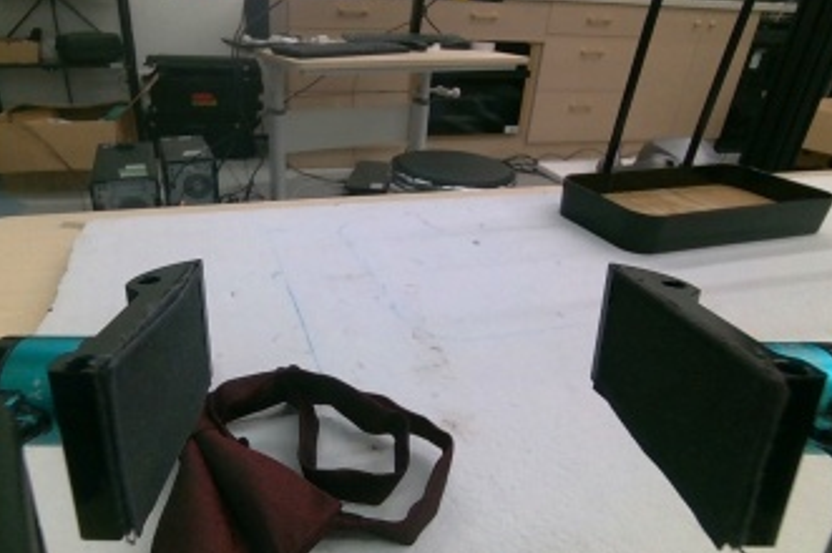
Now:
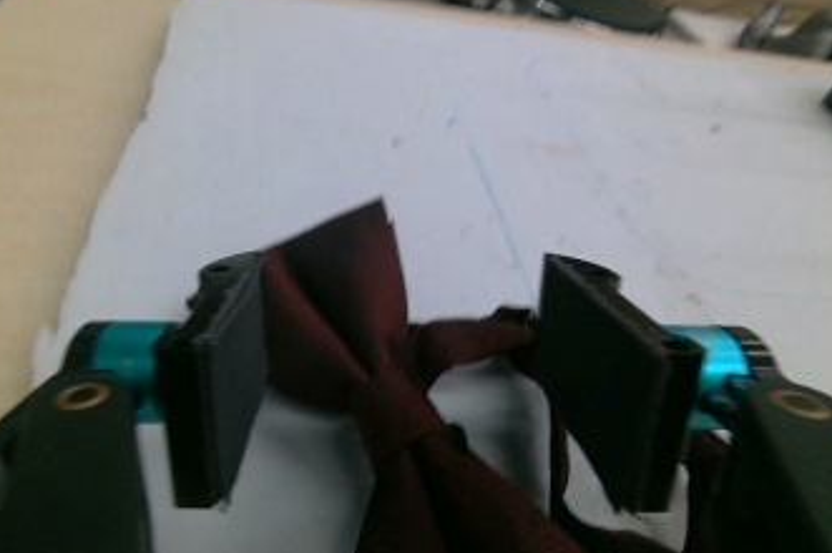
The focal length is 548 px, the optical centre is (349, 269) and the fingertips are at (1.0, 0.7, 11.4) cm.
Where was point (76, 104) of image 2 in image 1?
[2, 314]
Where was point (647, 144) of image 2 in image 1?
[422, 261]
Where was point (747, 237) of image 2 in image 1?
[484, 305]
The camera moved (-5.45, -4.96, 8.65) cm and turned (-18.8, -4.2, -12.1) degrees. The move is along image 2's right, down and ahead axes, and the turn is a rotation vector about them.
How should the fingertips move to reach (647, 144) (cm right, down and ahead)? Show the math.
In image 1: (422, 261)
Lens distortion: small
With the camera's turn undone = (422, 261) rotated by (18.8, 4.2, 12.1) degrees = (489, 95)
Parallax in x = 489 − 647 = -158 px
Pixels from centre = 489 − 349 = 140 px
Depth = (focal length × move right − pixels from centre × move ahead) / parallax = (548 × (-5.45) − 140 × 8.65) / (-158) = (-2986.6 − 1211) / (-158) = -4197.6 / (-158) = 26.6 cm
Right of the camera = (x − centre x) × depth / focal length = (647 − 349) × 26.6 / 548 = 14.5 cm
Down from the camera = (y − centre y) × depth / focal length = (144 − 269) × 26.6 / 548 = -6.1 cm
Offset = (right, down, depth) − fingertips = (14.5, -6.1, 26.6) − (1.0, 0.7, 11.4) = (13.5, -6.8, 15.2) cm
Between the fingers? no
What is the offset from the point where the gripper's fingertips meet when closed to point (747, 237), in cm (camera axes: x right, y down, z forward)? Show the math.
In image 1: (484, 305)
Lens distortion: small
With the camera's turn undone = (484, 305) rotated by (18.8, 4.2, 12.1) degrees = (540, 156)
Parallax in x = 540 − 747 = -207 px
Pixels from centre = 540 − 349 = 191 px
Depth = (focal length × move right − pixels from centre × move ahead) / parallax = (548 × (-5.45) − 191 × 8.65) / (-207) = (-2986.6 − 1652.15) / (-207) = -4638.75 / (-207) = 22.4 cm
Right of the camera ≈ 16.5 cm
Down from the camera ≈ -1.3 cm
Offset = (right, down, depth) − fingertips = (16.5, -1.3, 22.4) − (1.0, 0.7, 11.4) = (15.5, -2.0, 11.0) cm
Between the fingers? no
